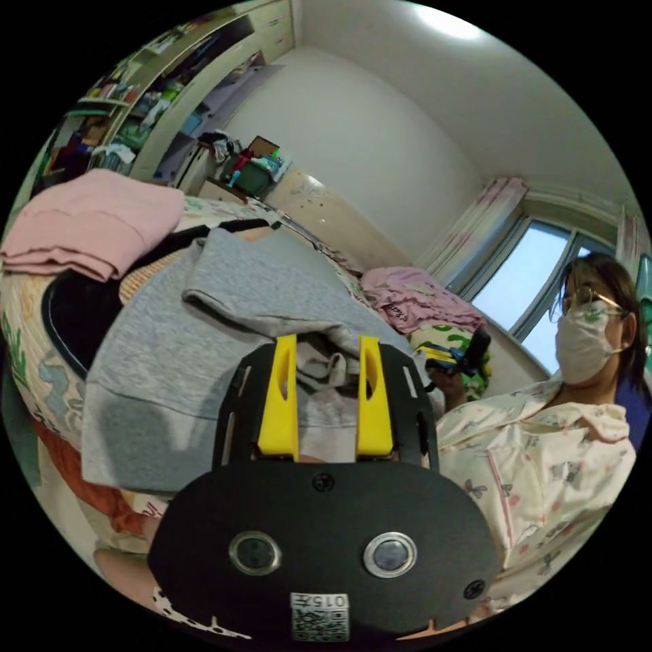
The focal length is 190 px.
what is distance of the spot at pixel (469,285) to the camera
a: 2.1 m
b: 1.2 m
c: 0.7 m
Answer: a
Is the spot at pixel (307,195) less than 0.94 m from the camera?
a: No
b: Yes
Answer: a
Determine whether the spot at pixel (396,273) is positioned farther from the camera than the spot at pixel (339,172).
a: Yes
b: No
Answer: b
So how far away from us is the spot at pixel (174,212) in this picture?
a: 1.2 m
b: 2.4 m
c: 0.6 m
d: 0.3 m
Answer: d
For this image, determine the depth of the spot at pixel (446,259).
a: 1.3 m
b: 2.1 m
Answer: b
does the camera sit more than 1.4 m from the spot at pixel (274,188)
a: Yes
b: No
Answer: a
Report the point-to-point distance between the spot at pixel (307,195) and the spot at pixel (469,285).
a: 1.7 m
b: 2.5 m
Answer: b
